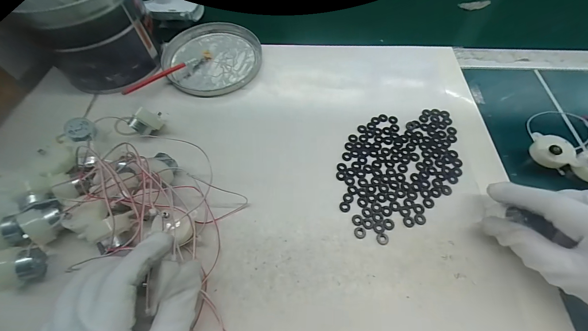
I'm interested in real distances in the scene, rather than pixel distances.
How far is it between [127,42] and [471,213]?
42.4cm

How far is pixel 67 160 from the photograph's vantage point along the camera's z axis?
0.256 m

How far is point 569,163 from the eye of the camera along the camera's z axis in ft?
0.799

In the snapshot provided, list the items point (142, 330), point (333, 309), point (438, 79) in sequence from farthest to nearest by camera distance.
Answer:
point (438, 79) → point (333, 309) → point (142, 330)

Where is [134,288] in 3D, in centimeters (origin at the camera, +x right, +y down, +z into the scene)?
(-10.8, 8.3, 17.2)

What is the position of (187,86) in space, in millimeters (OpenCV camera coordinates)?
(-137, -102, 326)

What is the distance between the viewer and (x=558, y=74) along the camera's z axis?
1.082 feet

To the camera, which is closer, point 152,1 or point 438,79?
point 438,79

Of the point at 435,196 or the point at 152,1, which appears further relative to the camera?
the point at 152,1

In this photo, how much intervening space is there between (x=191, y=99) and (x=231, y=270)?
20.9cm

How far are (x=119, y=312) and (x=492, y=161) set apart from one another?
0.356m

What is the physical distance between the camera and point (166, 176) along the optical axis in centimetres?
24.2

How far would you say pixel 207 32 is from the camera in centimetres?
37.5

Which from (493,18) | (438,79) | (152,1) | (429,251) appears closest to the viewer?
(429,251)

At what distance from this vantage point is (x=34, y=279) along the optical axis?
213 mm

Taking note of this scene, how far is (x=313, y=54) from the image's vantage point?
0.347 m

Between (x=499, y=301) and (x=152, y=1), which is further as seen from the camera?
(x=152, y=1)

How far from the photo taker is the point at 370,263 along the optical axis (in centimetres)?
22.3

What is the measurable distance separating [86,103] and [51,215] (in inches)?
6.48

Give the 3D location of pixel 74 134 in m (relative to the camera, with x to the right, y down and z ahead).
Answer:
(-0.227, -0.032, 0.261)

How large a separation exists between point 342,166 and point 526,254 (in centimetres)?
16.4

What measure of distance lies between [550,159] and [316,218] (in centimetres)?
23.4

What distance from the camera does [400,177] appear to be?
0.263m
